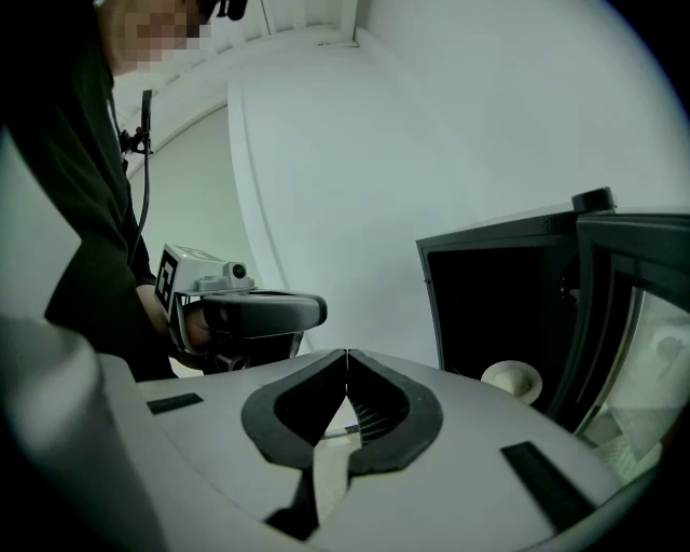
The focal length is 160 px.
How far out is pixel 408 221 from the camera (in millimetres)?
694

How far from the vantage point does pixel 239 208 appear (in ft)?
2.420

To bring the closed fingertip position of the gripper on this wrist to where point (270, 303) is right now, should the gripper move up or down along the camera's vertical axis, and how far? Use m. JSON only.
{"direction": "up", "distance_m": 0.031}

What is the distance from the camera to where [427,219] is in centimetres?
69.3

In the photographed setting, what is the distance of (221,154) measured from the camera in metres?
0.721

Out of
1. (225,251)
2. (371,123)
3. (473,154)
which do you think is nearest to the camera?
(473,154)

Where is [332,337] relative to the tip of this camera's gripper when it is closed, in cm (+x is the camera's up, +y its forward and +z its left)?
(-25.4, 63.4, 6.0)

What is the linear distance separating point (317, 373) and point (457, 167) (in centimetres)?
93.1

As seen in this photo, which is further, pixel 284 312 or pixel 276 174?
pixel 276 174

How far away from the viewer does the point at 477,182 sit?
21.78 inches

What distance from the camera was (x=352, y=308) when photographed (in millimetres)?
728

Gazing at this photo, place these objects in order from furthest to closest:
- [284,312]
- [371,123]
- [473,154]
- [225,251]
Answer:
1. [225,251]
2. [371,123]
3. [473,154]
4. [284,312]

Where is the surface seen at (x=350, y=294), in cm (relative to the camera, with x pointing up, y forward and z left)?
(-9.6, 72.1, -1.9)

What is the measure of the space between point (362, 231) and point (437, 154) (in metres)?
0.565

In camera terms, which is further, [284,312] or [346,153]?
[346,153]

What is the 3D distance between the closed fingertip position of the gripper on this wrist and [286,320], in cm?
4.3

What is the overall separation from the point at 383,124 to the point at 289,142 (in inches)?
18.88

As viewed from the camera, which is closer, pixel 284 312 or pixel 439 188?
pixel 284 312

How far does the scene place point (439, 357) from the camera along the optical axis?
42.0 cm

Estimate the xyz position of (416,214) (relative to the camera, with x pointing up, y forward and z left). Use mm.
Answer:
(273, 691, -320)

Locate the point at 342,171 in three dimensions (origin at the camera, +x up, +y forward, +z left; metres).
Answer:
(0.461, 0.671, 0.020)

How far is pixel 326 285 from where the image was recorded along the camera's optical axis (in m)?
0.716

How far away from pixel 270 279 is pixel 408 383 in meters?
0.748

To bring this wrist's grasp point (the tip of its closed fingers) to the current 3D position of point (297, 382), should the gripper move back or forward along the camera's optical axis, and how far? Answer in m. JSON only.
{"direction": "back", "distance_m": 0.042}

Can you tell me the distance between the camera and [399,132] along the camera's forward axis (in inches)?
25.50

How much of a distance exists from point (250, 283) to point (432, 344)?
2.873 feet

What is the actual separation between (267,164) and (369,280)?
747 mm
